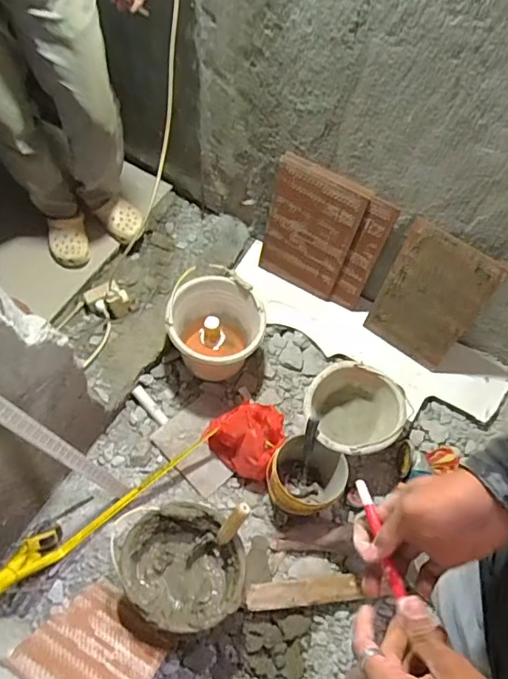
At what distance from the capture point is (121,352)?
139.1 centimetres

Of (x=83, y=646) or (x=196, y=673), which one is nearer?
(x=83, y=646)

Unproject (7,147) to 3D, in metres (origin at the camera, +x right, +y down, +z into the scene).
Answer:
(-0.578, -0.439, 1.209)

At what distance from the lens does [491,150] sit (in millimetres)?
1012

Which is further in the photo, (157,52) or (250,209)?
(250,209)

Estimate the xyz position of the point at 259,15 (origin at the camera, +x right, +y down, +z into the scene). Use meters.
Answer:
(0.009, -0.615, 1.039)

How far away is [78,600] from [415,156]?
121.4 centimetres

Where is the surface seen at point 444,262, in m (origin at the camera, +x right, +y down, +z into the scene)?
(0.451, -0.175, 1.227)

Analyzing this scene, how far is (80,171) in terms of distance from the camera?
1.303 metres

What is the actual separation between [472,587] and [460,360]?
40.38 inches

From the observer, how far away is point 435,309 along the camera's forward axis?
130.7cm

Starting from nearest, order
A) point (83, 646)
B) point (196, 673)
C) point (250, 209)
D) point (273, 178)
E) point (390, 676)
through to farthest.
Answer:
1. point (390, 676)
2. point (83, 646)
3. point (196, 673)
4. point (273, 178)
5. point (250, 209)

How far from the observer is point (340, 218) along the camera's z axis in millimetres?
1290

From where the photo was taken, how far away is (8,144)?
47.30 inches

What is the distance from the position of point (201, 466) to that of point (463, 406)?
74.2cm

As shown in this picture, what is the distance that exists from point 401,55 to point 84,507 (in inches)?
47.54

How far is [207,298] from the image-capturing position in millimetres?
1424

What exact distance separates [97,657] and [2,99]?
1.158 metres

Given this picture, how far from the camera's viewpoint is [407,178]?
45.21 inches

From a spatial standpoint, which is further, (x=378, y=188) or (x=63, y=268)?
(x=63, y=268)

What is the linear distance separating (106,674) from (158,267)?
1081mm

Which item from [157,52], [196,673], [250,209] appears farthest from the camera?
[250,209]

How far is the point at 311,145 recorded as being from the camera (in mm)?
1209
